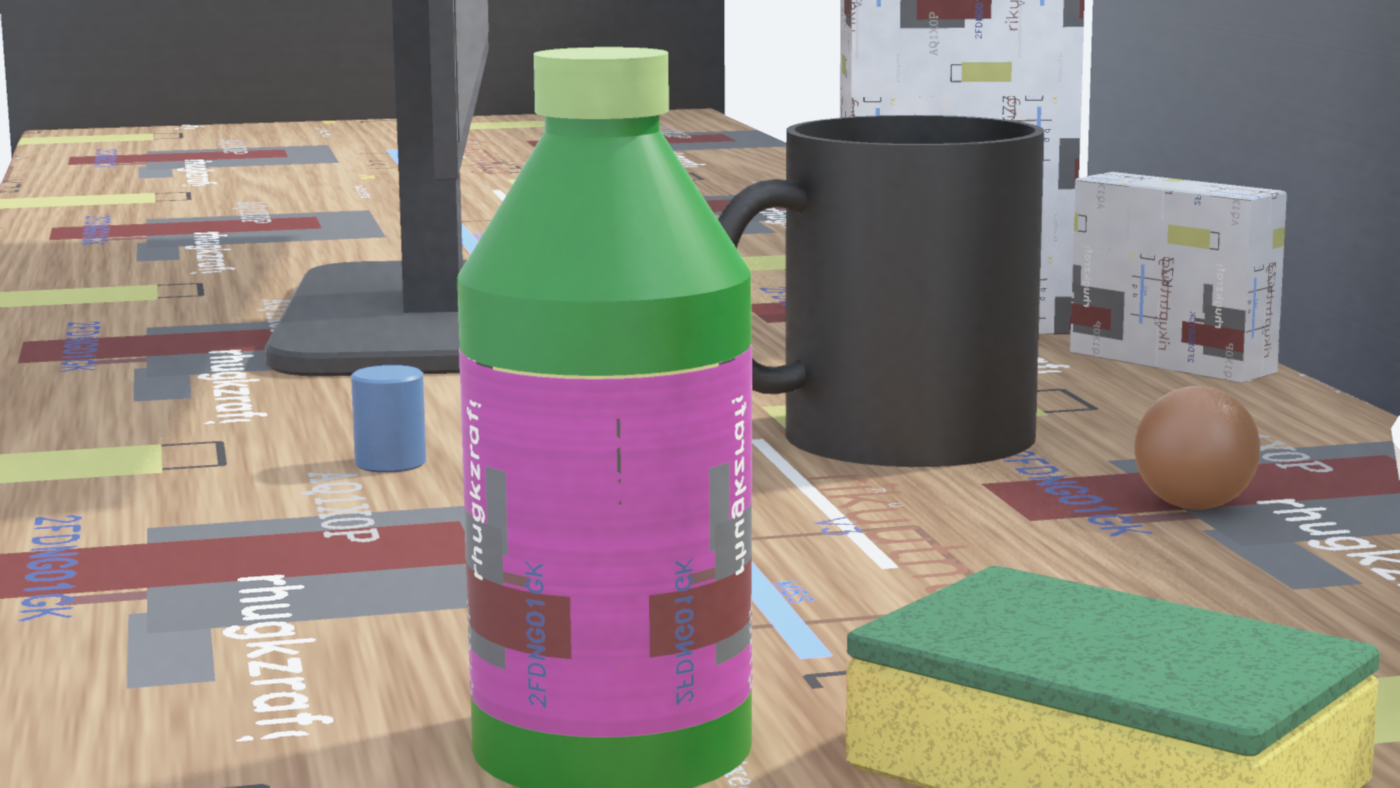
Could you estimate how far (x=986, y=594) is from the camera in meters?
0.56

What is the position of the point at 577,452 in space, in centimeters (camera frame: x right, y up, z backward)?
(-2.7, -1.3, -50.1)

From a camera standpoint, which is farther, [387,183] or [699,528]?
[387,183]

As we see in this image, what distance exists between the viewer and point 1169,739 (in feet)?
1.58

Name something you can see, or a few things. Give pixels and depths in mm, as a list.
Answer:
- sponge (1102, 693): 490 mm
- mug (907, 287): 783 mm

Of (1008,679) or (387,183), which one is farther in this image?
(387,183)

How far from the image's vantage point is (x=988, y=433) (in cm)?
80.1

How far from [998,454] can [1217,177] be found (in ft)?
3.37

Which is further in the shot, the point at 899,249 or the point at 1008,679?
the point at 899,249

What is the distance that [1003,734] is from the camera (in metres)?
0.51

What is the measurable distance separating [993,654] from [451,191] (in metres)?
0.55

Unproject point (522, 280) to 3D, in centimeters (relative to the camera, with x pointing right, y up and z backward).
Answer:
(-3.9, 2.5, -49.9)

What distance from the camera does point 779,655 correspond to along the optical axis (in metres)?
0.61

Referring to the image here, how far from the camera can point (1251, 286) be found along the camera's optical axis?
35.82 inches

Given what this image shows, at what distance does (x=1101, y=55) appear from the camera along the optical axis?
197.5 cm

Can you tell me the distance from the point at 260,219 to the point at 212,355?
378 mm

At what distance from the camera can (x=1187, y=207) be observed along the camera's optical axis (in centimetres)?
92.1

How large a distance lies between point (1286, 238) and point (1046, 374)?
2.597ft
